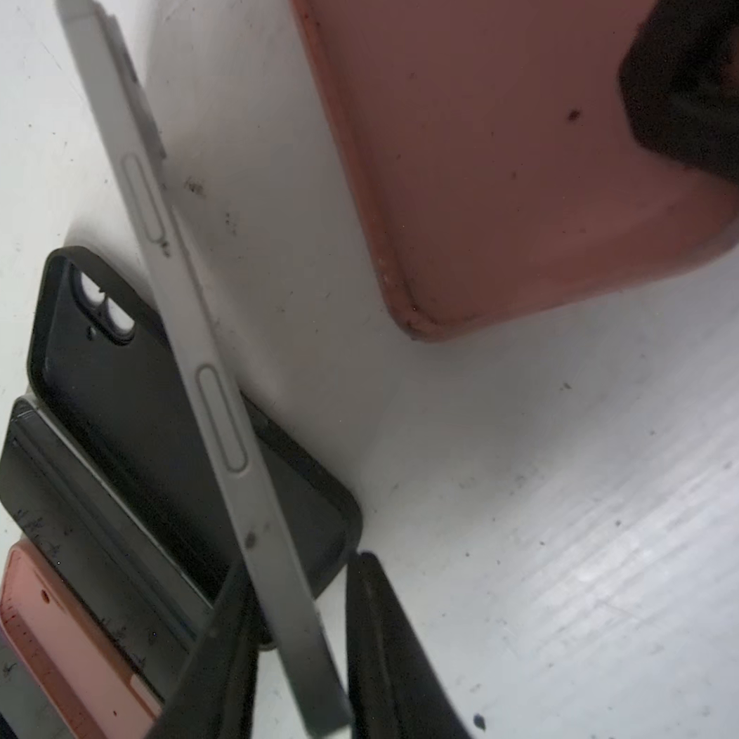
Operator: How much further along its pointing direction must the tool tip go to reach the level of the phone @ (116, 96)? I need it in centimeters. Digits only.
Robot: 4
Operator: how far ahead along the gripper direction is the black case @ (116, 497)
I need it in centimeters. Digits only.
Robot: 8
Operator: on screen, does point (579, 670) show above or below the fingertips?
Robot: below
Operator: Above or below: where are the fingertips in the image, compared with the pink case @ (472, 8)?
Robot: below
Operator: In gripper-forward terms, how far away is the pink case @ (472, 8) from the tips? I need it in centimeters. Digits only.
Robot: 6
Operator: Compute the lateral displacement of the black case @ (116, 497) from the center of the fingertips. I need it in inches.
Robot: left 3
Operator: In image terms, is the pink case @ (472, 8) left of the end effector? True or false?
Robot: false
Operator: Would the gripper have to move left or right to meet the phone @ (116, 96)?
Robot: left
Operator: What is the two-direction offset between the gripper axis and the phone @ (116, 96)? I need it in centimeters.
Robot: left 3, then up 8
